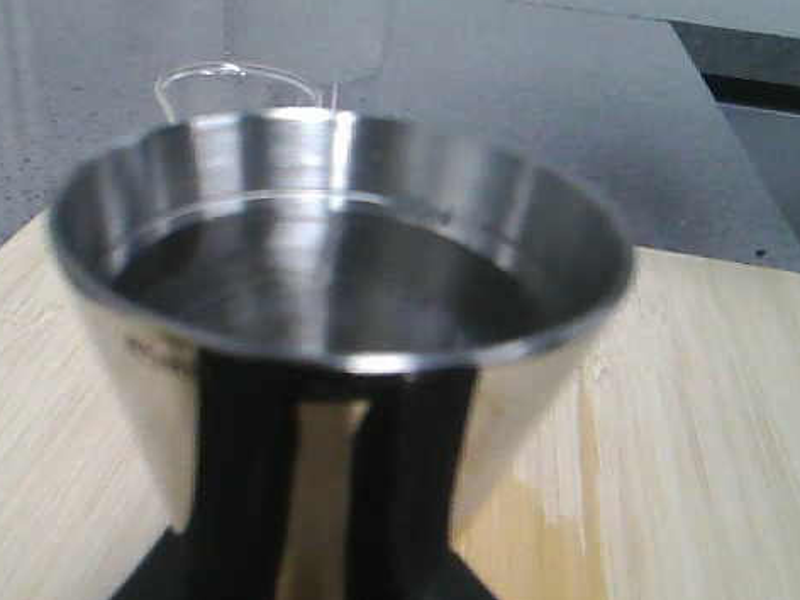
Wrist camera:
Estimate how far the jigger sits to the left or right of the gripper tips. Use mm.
5 mm to the right
